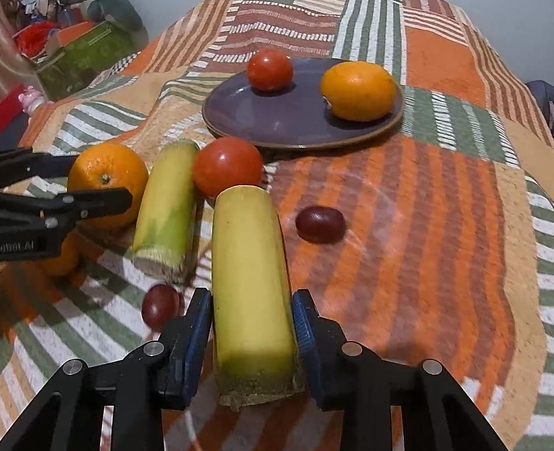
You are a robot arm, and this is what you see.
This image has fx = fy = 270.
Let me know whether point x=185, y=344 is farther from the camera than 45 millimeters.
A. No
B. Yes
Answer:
B
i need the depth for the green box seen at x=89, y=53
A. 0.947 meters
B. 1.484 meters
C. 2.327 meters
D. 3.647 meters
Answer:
A
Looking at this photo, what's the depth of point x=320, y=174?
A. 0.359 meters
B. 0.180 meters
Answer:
B
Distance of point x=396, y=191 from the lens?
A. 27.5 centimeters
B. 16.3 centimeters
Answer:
B
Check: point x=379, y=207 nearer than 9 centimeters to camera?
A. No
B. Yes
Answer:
A
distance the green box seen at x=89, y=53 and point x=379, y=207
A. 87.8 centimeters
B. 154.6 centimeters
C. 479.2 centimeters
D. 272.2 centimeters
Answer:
B
